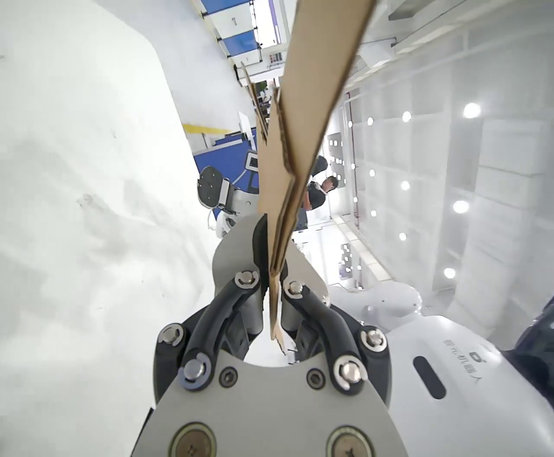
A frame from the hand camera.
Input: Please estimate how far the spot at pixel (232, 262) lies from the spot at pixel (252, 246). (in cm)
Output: About 1.3 cm.
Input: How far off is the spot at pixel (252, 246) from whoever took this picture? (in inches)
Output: 4.2 in, roughly.
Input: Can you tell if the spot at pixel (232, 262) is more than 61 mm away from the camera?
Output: Yep
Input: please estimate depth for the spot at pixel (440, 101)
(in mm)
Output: 4271 mm from the camera.
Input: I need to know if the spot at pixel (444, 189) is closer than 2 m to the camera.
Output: Nope
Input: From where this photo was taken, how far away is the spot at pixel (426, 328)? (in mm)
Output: 376 mm or so.
